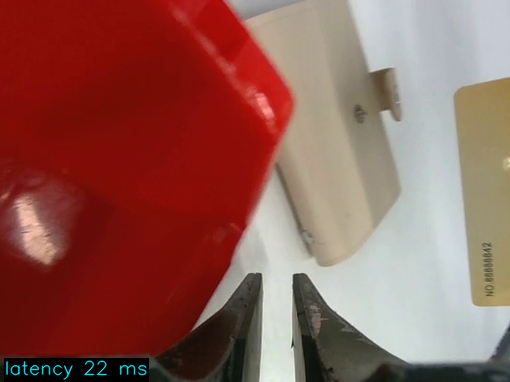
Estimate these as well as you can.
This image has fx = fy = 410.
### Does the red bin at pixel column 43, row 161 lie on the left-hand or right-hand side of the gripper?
left

